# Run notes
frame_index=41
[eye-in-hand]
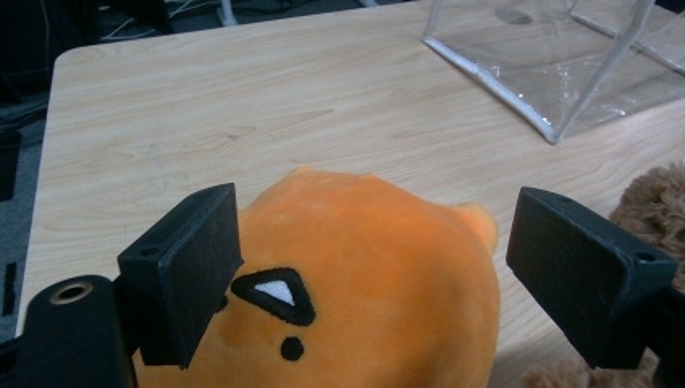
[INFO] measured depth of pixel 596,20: 48.1 cm
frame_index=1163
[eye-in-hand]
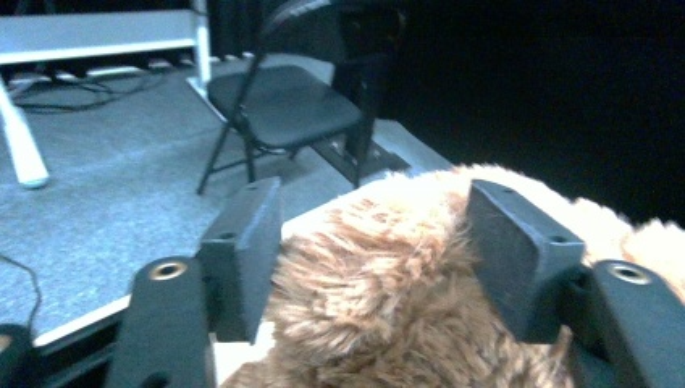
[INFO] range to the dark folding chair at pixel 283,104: 98.3 cm
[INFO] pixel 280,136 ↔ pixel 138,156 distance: 77.1 cm
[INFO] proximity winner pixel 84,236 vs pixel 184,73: pixel 84,236
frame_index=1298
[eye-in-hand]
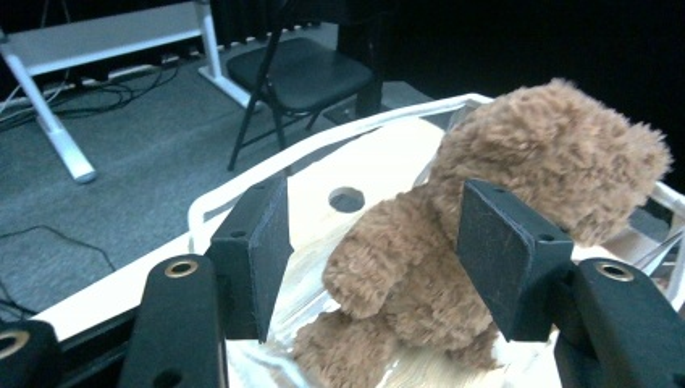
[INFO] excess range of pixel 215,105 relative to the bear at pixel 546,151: 146.9 cm
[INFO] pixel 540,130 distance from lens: 18.2 cm
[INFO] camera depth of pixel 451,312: 26.3 cm
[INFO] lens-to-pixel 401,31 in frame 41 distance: 43.2 cm
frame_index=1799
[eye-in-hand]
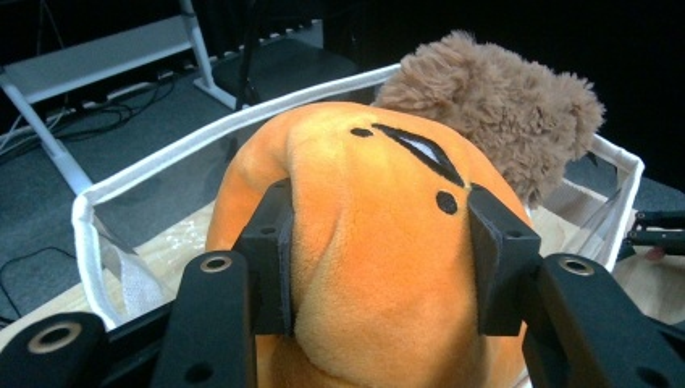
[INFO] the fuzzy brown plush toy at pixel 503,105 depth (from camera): 17.6 cm
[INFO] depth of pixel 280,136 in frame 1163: 87.4 cm
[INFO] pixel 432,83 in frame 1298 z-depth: 157.9 cm
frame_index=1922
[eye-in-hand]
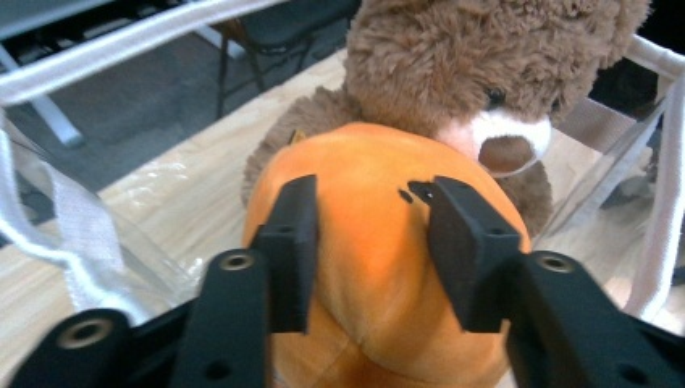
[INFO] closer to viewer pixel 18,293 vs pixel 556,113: pixel 556,113
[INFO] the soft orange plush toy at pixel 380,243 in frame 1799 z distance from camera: 8.2 cm
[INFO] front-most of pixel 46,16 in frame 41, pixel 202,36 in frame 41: pixel 202,36 in frame 41
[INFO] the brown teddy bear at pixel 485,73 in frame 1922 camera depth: 14.5 cm
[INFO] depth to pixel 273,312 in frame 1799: 7.8 cm
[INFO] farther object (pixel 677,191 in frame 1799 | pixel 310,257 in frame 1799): pixel 677,191 in frame 1799
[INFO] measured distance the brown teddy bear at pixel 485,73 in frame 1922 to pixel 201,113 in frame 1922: 135.9 cm
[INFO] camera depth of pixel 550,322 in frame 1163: 7.4 cm
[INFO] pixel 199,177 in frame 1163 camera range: 131.0 cm
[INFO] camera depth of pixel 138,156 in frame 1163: 132.9 cm
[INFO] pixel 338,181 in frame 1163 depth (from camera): 144.0 cm
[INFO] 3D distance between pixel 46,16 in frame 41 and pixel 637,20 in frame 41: 146.7 cm
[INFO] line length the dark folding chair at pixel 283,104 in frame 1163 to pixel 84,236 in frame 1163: 72.3 cm
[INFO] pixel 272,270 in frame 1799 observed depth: 7.6 cm
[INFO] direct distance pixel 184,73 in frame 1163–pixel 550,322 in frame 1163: 205.5 cm
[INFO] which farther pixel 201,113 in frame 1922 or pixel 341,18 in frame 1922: pixel 201,113 in frame 1922
